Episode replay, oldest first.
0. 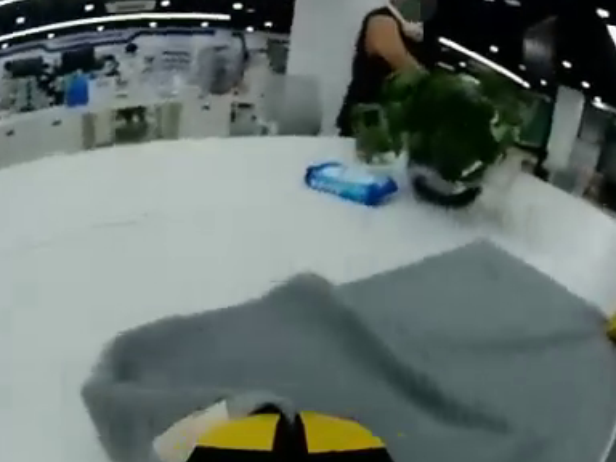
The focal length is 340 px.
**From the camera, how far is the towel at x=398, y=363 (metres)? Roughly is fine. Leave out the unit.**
0.3

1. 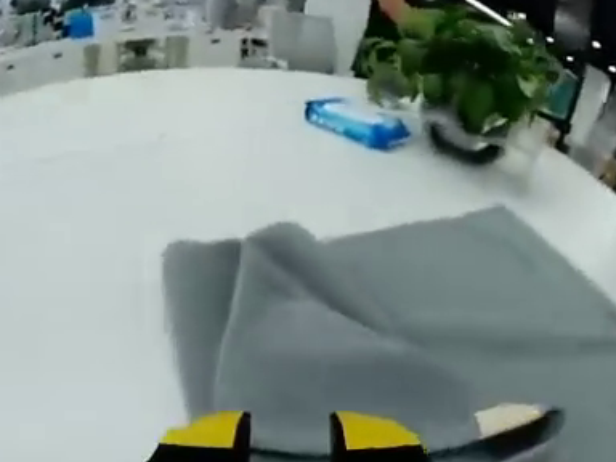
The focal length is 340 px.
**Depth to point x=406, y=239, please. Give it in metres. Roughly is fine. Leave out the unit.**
0.3

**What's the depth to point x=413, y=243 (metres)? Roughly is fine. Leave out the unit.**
0.3

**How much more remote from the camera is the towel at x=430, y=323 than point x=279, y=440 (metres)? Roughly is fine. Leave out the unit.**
0.1

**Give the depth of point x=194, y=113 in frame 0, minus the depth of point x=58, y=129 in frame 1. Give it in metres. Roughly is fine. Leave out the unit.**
2.1

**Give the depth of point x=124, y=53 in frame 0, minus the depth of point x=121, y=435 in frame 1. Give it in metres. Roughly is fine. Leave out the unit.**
4.2

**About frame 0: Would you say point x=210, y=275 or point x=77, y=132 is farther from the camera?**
point x=77, y=132

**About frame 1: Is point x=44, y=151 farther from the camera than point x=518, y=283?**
Yes

